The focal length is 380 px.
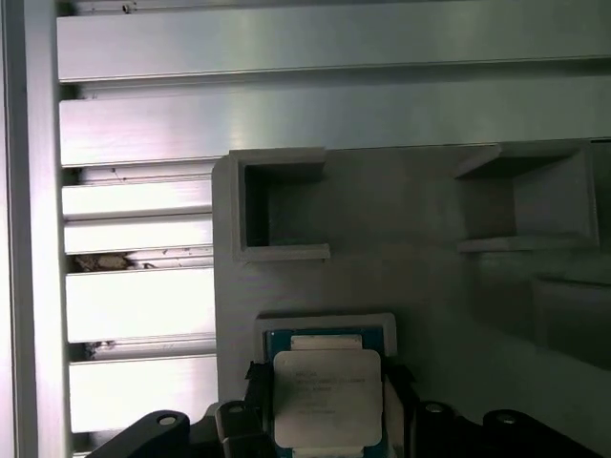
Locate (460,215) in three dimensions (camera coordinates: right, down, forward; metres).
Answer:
(0.069, -0.008, 0.168)

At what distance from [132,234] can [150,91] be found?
0.067 m

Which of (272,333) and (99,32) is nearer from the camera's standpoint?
(272,333)

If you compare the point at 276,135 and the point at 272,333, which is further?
the point at 276,135

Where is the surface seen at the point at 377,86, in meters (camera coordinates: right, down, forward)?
(0.034, -0.069, 0.176)

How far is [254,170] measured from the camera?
136mm

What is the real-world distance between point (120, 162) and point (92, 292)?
0.198ft

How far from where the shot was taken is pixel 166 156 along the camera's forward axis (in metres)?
0.173

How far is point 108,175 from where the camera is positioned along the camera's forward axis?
0.570ft

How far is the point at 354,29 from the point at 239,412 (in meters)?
0.169

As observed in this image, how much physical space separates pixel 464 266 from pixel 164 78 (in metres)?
0.162

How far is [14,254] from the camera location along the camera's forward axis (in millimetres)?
169

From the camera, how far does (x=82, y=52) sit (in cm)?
17.4

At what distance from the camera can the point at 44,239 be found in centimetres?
17.0

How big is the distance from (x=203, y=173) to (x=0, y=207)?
0.093 m

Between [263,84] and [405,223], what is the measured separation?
92 mm

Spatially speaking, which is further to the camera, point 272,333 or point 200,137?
point 200,137

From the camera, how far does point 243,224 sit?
0.419ft

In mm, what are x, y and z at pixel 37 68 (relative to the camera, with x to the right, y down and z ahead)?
(-124, -77, 173)

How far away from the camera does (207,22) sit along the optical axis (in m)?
0.176

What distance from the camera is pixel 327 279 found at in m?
0.166
